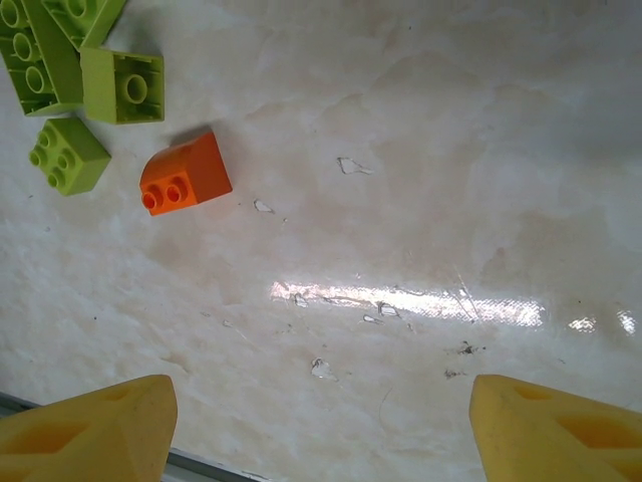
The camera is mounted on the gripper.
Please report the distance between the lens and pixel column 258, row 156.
approximately 19.5 centimetres
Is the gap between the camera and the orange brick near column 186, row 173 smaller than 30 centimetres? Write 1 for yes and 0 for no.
1
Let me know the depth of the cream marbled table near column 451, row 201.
approximately 16.7 centimetres
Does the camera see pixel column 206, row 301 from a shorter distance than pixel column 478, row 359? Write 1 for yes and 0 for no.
0
